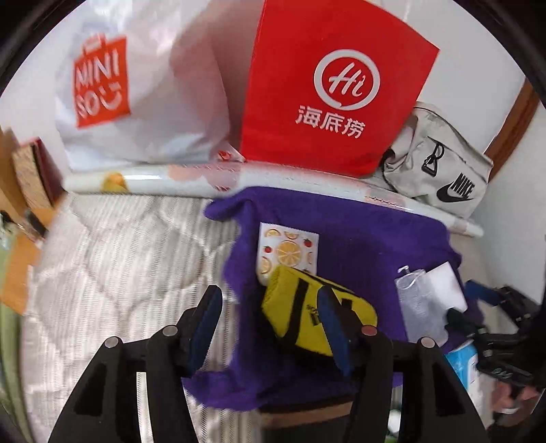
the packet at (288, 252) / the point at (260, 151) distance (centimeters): 16.3
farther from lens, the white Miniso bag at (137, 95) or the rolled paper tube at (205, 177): rolled paper tube
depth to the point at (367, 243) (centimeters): 25.4
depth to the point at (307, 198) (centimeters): 23.1
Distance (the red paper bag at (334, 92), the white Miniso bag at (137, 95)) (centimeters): 21.8
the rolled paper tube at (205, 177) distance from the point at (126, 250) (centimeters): 12.2
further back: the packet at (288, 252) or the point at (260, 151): point at (260, 151)
